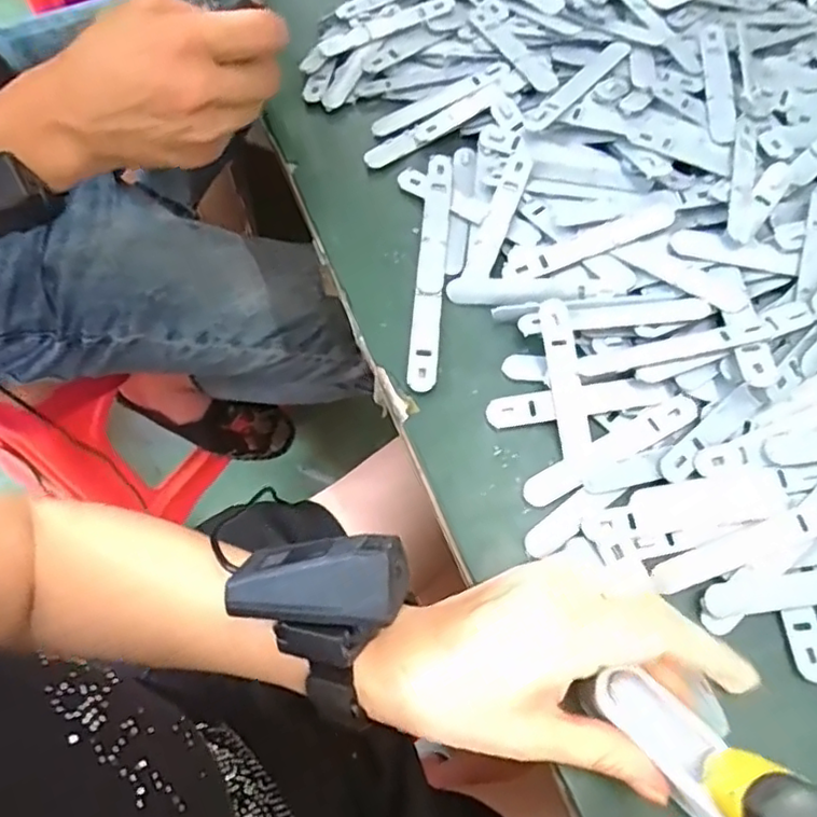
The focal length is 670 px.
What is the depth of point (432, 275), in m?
0.379
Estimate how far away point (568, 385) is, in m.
0.339
